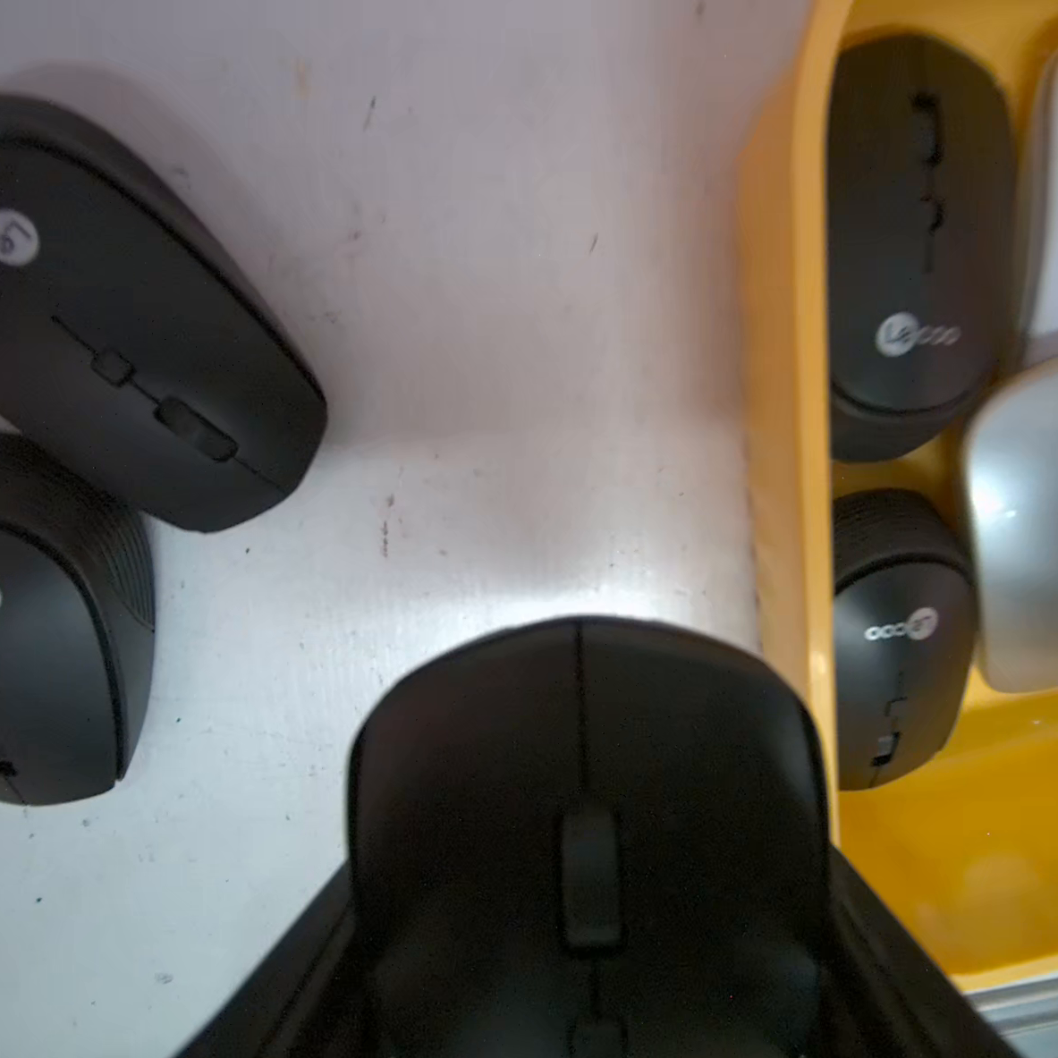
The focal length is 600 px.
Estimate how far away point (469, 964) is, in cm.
6.3
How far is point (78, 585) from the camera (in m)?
0.143
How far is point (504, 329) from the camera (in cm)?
16.5
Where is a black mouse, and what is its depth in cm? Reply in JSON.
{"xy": [63, 284], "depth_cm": 12.4}
